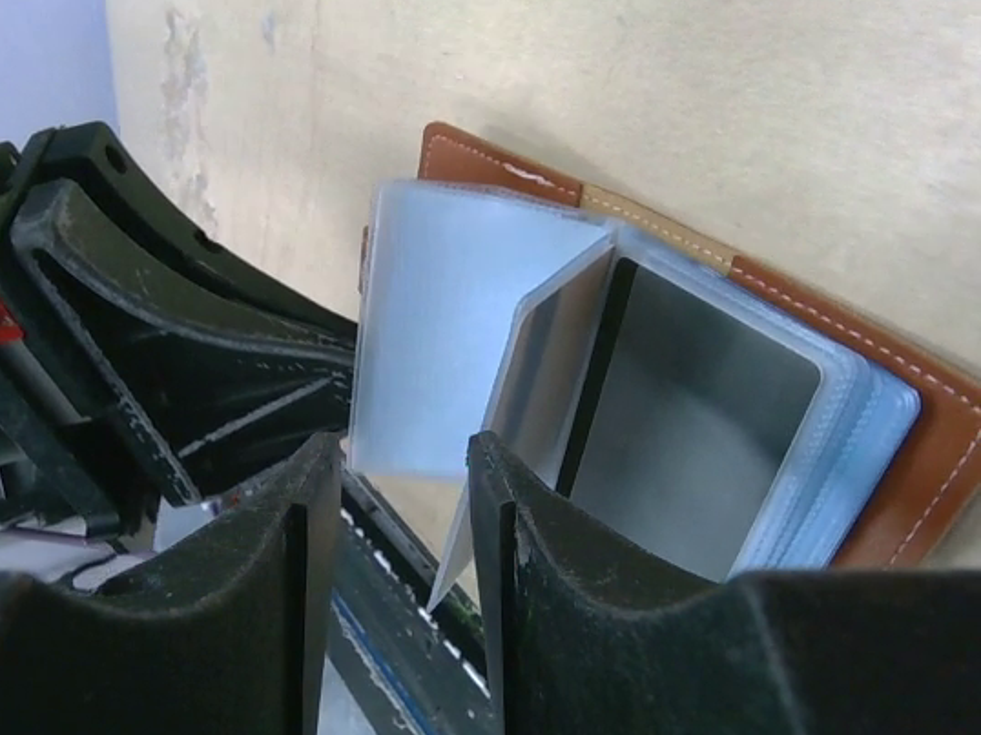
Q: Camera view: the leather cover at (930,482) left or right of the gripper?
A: Right, that's it.
